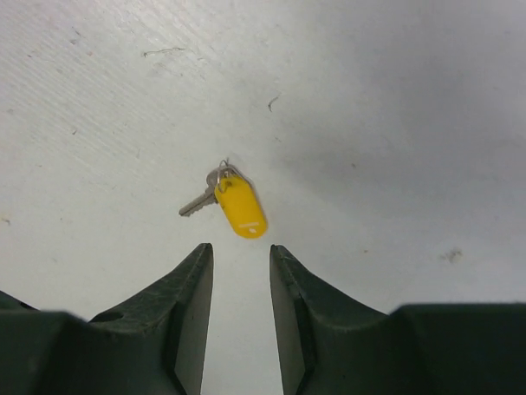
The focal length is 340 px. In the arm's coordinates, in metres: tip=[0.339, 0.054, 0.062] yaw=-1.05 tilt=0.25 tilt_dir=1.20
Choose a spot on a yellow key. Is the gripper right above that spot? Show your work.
Yellow key: pixel (234, 193)
Spot straight below the gripper: (257, 177)
Error right in the picture ~ -0.013 m
Error up in the picture ~ -0.009 m
Picture right, in the arm's axes = (cos(yaw), sin(yaw)) = (cos(-1.05), sin(-1.05)) = (0.498, -0.867)
Picture up, in the arm's axes = (-sin(yaw), cos(yaw)) = (0.867, 0.498)
Move = error right * picture right + error up * picture up = -0.013 * (0.498, -0.867) + (-0.009) * (0.867, 0.498) = (-0.014, 0.007) m
Goal = tip + move = (0.339, 0.054) + (-0.014, 0.007) = (0.325, 0.061) m
Length of the move = sqrt((-0.014)**2 + 0.007**2) = 0.016 m
Lined up (within 0.02 m)? 0.016 < 0.02, so yes
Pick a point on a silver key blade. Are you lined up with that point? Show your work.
Silver key blade: pixel (207, 199)
Spot straight below the gripper: (257, 177)
Error right in the picture ~ -0.031 m
Error up in the picture ~ -0.019 m
Picture right, in the arm's axes = (cos(yaw), sin(yaw)) = (cos(-1.05), sin(-1.05)) = (0.498, -0.867)
Picture up, in the arm's axes = (-sin(yaw), cos(yaw)) = (0.867, 0.498)
Move = error right * picture right + error up * picture up = -0.031 * (0.498, -0.867) + (-0.019) * (0.867, 0.498) = (-0.032, 0.017) m
Goal = tip + move = (0.339, 0.054) + (-0.032, 0.017) = (0.307, 0.071) m
Length of the move = sqrt((-0.032)**2 + 0.017**2) = 0.036 m
Lined up (within 0.02 m)? 0.036 >= 0.02, so no
